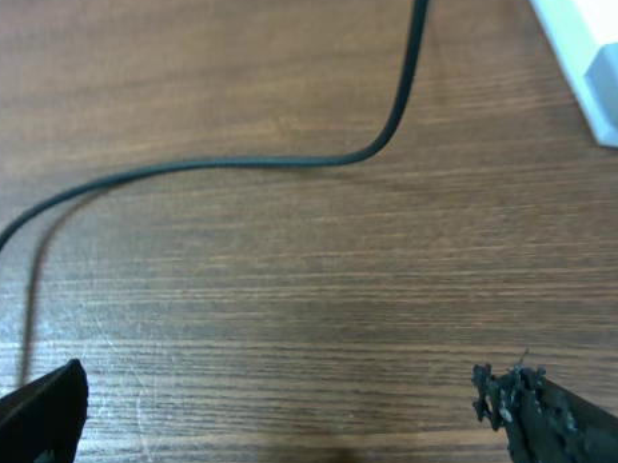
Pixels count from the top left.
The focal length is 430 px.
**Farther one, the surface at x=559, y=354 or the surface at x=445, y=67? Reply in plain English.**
The surface at x=445, y=67, by depth.

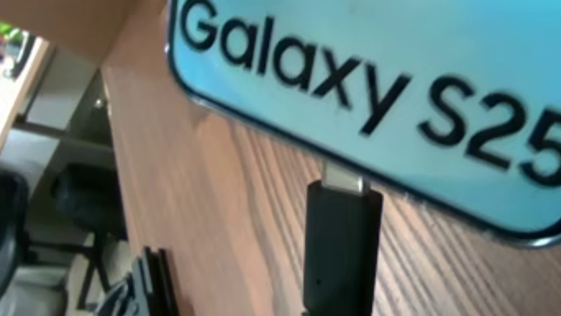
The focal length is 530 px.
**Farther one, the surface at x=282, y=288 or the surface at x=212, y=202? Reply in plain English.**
The surface at x=212, y=202, by depth.

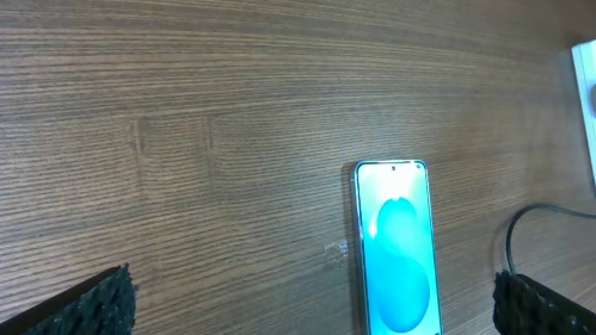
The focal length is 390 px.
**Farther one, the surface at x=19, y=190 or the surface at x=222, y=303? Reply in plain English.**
The surface at x=222, y=303, by depth.

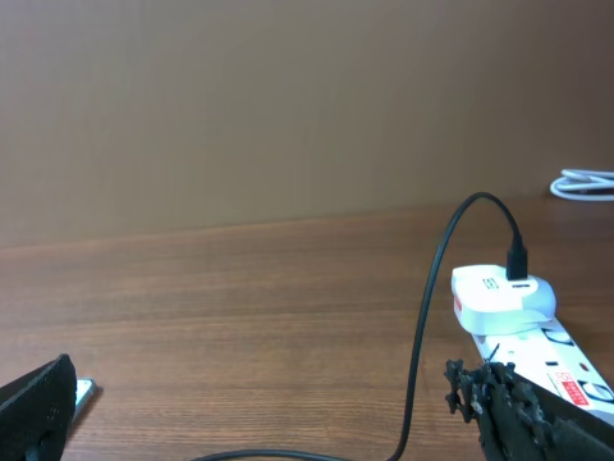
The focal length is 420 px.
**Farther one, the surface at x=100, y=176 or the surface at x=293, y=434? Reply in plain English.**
The surface at x=100, y=176, by depth.

